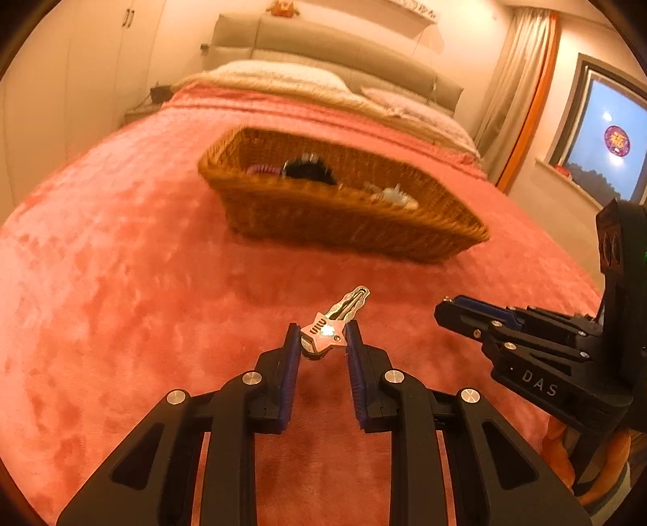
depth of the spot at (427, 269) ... 0.246 meters.
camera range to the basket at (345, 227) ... 0.201 meters.
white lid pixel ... No white lid in view.
